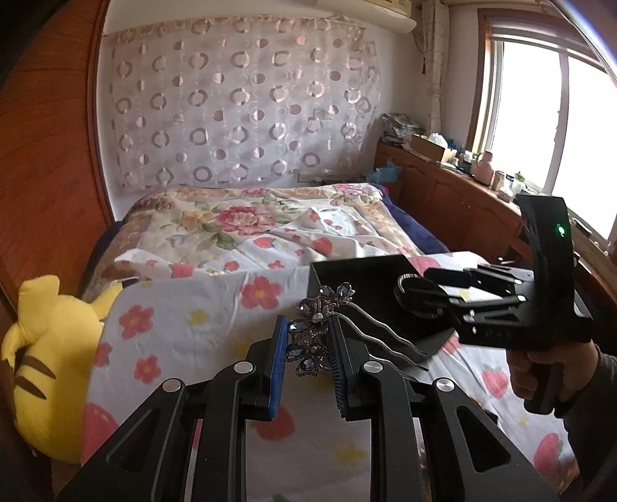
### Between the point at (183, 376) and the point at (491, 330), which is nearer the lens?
the point at (491, 330)

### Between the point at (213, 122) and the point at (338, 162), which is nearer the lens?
the point at (213, 122)

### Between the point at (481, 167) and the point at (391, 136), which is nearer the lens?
the point at (481, 167)

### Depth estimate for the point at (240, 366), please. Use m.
0.08 metres

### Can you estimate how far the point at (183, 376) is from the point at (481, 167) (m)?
1.87 metres

